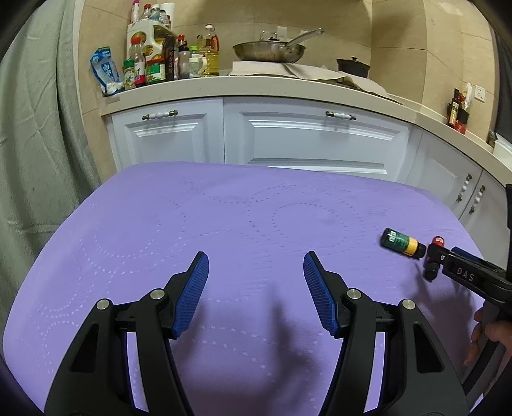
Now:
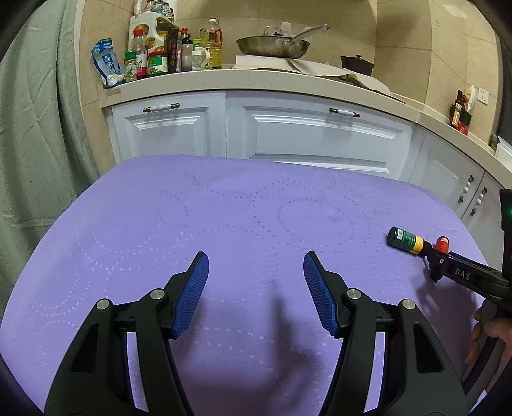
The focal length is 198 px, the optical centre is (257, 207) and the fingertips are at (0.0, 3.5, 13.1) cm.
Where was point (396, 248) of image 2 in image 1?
[390, 249]
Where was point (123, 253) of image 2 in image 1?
[125, 258]
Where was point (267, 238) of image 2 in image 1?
[261, 241]
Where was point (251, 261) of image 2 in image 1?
[246, 263]
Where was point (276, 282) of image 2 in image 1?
[270, 283]
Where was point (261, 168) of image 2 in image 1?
[257, 173]
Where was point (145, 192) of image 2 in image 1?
[145, 198]
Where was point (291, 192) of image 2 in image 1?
[286, 196]
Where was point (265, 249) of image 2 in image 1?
[259, 251]
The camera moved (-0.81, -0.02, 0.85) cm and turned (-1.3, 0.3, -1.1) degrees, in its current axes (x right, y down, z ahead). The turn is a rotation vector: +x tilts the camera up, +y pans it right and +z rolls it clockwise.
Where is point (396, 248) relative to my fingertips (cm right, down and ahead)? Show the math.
Same point in image 1: (390, 249)
Lens distortion: too large to triangulate
Estimated depth ≈ 20.9 cm
Right of the camera ≈ 18.3 cm
Down from the camera ≈ 5.4 cm
From the fingertips = (right, down, depth) − fingertips = (18.3, 5.4, 20.9) − (0.0, 3.5, 13.1) = (18.3, 1.9, 7.8) cm
If I closed now, would that point be between the fingertips? no
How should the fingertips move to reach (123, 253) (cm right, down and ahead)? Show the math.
Same point in image 1: (125, 258)
Lens distortion: too large to triangulate
Estimated depth ≈ 18.2 cm
Right of the camera ≈ -15.1 cm
Down from the camera ≈ 5.3 cm
From the fingertips = (right, down, depth) − fingertips = (-15.1, 5.3, 18.2) − (0.0, 3.5, 13.1) = (-15.1, 1.8, 5.1) cm
If I closed now, would that point be between the fingertips? no
